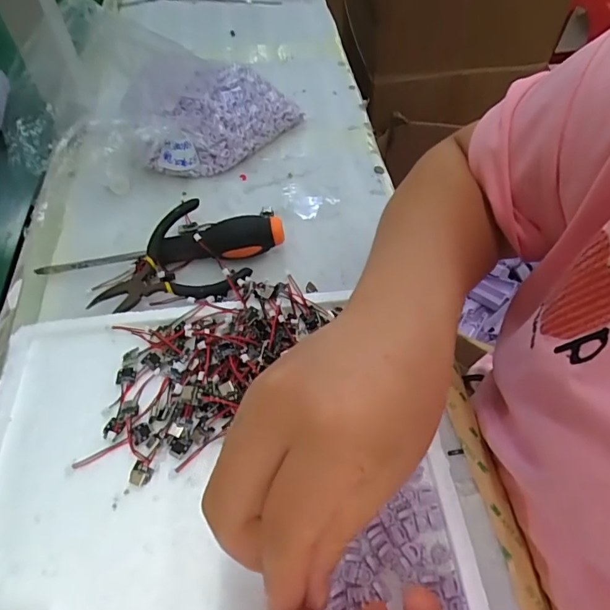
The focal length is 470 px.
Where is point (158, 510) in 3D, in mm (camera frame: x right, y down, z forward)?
(-82, 115, 263)

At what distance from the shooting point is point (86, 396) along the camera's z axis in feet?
1.00

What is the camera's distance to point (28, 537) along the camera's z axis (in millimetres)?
255

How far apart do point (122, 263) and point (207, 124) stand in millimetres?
160

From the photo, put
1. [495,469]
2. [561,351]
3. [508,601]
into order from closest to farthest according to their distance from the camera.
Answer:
1. [561,351]
2. [508,601]
3. [495,469]

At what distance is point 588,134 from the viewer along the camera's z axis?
0.23 metres

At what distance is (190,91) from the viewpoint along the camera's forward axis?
0.44 m

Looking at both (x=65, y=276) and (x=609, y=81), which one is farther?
(x=65, y=276)

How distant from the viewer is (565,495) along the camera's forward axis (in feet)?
0.65

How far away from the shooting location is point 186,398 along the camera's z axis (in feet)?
0.93

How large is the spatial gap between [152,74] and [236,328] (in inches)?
9.83

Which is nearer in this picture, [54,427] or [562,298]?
[562,298]

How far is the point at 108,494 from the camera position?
0.879 feet

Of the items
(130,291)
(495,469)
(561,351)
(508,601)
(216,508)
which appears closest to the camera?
(216,508)

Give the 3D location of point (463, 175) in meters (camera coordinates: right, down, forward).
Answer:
(0.101, -0.083, 0.298)

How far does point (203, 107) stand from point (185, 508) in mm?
355

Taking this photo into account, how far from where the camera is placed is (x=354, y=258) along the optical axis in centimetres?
39.0

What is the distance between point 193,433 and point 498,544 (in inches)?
7.28

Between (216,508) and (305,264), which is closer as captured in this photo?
(216,508)

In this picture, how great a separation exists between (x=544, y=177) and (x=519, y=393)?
11.9 centimetres

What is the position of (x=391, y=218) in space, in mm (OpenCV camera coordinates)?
(59, -58, 317)

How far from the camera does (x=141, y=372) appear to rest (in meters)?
0.31

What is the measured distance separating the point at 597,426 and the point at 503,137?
0.18 metres
